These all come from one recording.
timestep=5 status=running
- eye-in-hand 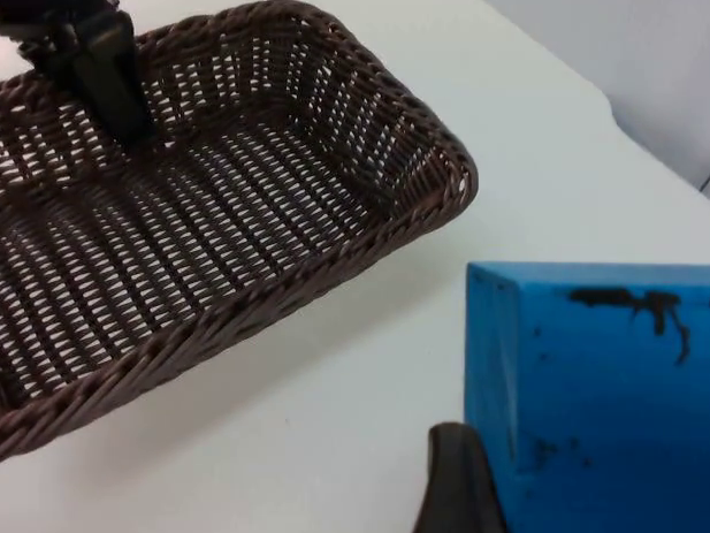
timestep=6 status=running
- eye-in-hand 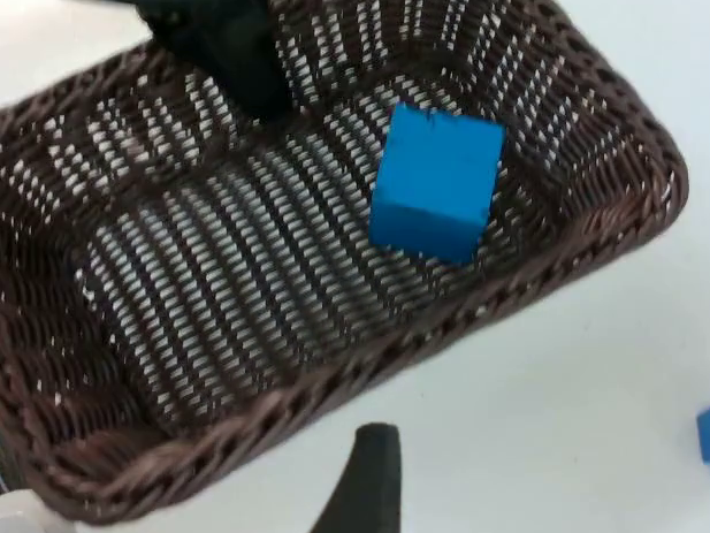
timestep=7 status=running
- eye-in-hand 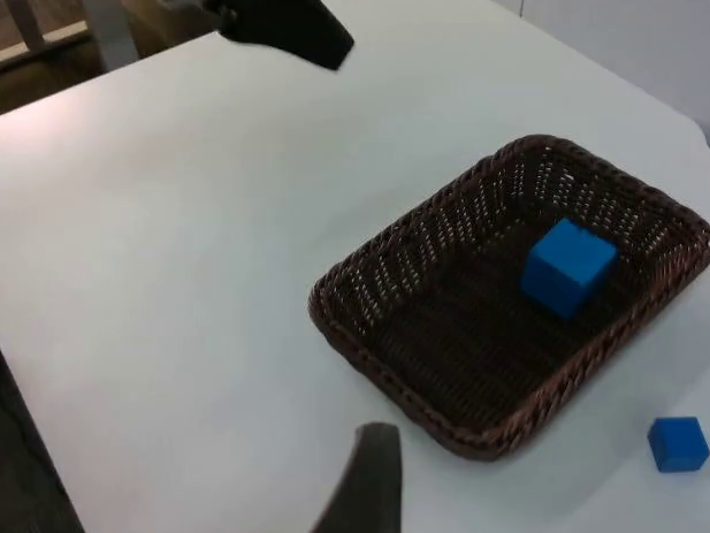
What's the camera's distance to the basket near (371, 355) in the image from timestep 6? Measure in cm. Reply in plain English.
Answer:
Maybe 27.2 cm.
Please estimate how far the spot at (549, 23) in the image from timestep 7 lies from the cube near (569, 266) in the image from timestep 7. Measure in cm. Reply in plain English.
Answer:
approx 43.6 cm
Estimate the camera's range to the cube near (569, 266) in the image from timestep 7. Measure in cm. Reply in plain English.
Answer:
Estimated at 54.5 cm.
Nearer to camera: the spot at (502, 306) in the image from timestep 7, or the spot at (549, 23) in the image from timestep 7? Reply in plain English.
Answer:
That's the spot at (502, 306) in the image from timestep 7.
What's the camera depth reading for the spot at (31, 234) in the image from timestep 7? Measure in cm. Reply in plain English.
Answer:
The depth is 68.0 cm.
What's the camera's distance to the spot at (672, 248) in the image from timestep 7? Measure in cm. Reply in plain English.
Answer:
The camera is 58.2 cm from the spot at (672, 248) in the image from timestep 7.
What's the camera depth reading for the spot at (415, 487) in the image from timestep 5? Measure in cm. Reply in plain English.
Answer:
Maybe 46.8 cm.
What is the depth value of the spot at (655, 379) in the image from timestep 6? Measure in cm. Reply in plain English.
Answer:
Depth: 45.8 cm.
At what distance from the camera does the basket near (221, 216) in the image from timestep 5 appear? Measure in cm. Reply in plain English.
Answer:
Maybe 56.2 cm.
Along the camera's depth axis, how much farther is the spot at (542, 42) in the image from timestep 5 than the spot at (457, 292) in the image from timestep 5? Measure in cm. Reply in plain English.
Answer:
The spot at (542, 42) in the image from timestep 5 sits 20.3 cm further back.
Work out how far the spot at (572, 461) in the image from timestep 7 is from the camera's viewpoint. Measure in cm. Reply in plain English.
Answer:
Around 51.0 cm.
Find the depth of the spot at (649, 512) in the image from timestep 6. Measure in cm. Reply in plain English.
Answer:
42.4 cm, roughly.
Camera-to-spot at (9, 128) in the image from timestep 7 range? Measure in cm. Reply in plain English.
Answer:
78.8 cm, roughly.
